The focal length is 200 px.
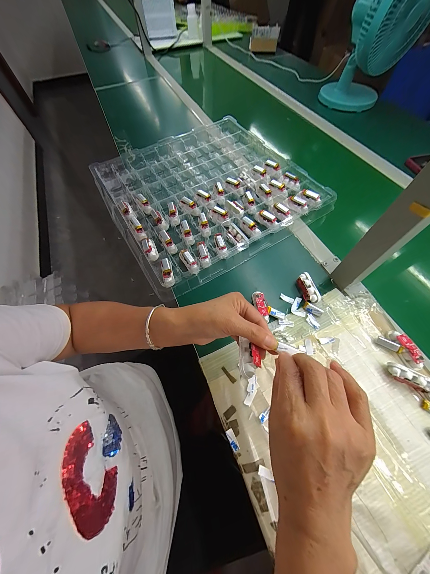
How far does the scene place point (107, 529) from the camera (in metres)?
0.196

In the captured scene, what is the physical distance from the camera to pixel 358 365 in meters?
0.322

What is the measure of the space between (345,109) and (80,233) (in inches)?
65.37

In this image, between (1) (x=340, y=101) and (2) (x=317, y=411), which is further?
(1) (x=340, y=101)

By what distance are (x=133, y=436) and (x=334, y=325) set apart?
37.9cm

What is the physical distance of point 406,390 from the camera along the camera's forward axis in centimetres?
30.5

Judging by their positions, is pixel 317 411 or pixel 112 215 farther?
pixel 112 215

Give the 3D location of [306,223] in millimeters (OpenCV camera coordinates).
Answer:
(214, -148, 464)

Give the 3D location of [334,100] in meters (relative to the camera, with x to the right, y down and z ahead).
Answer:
(0.449, -0.699, 0.751)

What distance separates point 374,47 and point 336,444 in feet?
3.192

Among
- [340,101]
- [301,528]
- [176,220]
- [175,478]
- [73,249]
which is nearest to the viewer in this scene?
[301,528]

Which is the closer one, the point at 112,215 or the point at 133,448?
the point at 133,448

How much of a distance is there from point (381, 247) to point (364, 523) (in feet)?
1.148

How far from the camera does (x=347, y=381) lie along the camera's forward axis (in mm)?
184

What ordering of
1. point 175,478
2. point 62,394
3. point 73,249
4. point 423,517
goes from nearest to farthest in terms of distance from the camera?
point 62,394 < point 423,517 < point 175,478 < point 73,249

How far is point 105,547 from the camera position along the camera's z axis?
0.186 m

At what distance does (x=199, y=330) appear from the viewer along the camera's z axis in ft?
0.797

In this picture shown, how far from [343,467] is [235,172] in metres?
0.580

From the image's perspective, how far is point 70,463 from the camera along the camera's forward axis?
19.7 cm

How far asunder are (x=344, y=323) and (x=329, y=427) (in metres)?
0.253

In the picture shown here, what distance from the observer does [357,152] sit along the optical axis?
23.66 inches

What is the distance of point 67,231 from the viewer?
145.9cm

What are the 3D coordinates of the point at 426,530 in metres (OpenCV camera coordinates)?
(0.249, 0.287, 0.236)
